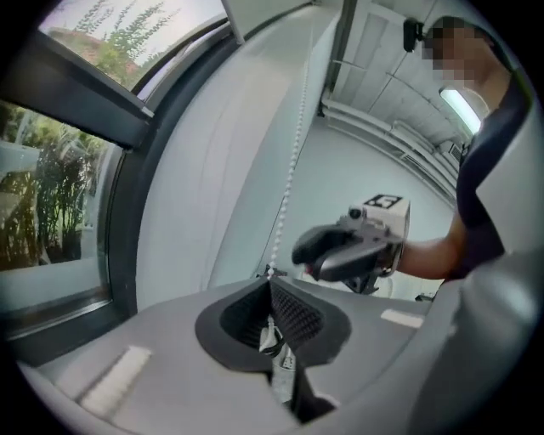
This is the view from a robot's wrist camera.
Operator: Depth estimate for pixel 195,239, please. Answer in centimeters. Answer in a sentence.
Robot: The camera is separated from pixel 195,239 by 20.8 centimeters.
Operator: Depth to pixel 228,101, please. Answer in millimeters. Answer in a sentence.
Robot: The camera is separated from pixel 228,101 by 204 millimeters.
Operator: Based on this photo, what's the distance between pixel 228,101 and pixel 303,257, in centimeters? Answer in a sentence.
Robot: Pixel 303,257 lies at a distance from pixel 228,101 of about 31.2 centimeters.
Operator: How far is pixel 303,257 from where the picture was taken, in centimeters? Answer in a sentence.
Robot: From the lens, pixel 303,257 is about 13.9 centimeters away.
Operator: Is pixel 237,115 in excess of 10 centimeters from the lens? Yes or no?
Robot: Yes
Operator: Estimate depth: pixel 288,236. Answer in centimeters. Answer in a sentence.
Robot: Pixel 288,236 has a depth from the camera of 168.4 centimeters.
